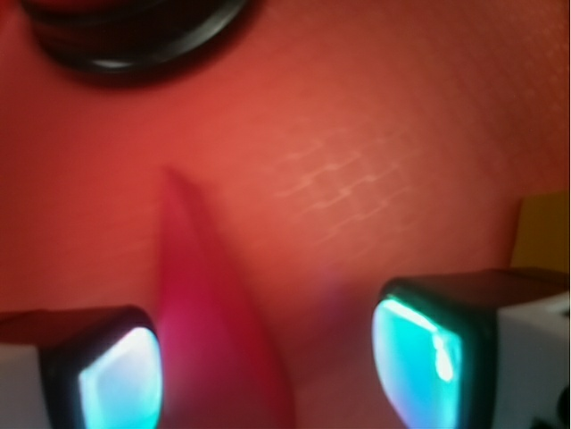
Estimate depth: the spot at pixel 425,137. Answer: 9.5 cm
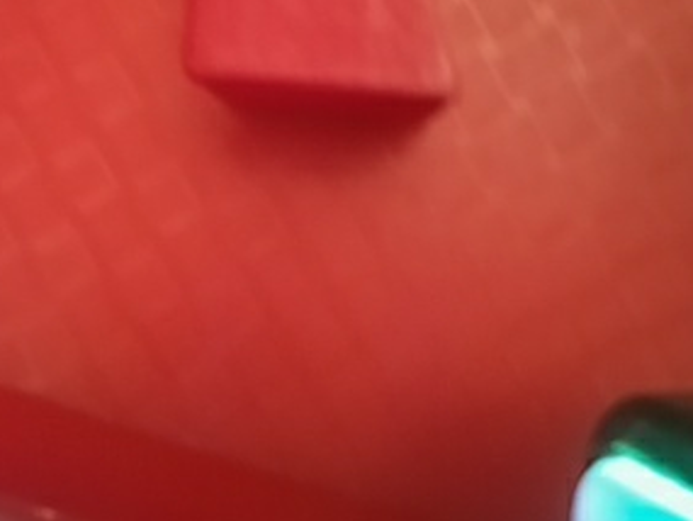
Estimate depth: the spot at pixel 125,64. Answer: 10.8 cm
